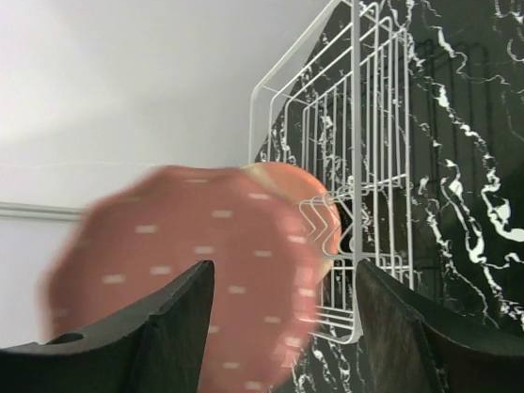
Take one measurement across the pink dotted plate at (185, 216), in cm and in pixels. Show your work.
Physical span ≈ 19.3 cm
Edge pixels: (86, 214), (300, 349)
Span in the image = √((300 − 86)² + (349 − 214)²) = 253 px
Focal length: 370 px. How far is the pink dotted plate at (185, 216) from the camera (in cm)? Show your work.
Depth = focal length × physical span / span in the image = 370 × 19.3 / 253 = 28.2 cm
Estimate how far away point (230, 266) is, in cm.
28.3
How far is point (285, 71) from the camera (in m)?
0.760
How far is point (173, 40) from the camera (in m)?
0.654
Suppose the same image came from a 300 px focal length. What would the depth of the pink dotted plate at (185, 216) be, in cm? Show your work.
Depth = focal length × physical span / span in the image = 300 × 19.3 / 253 = 22.9 cm
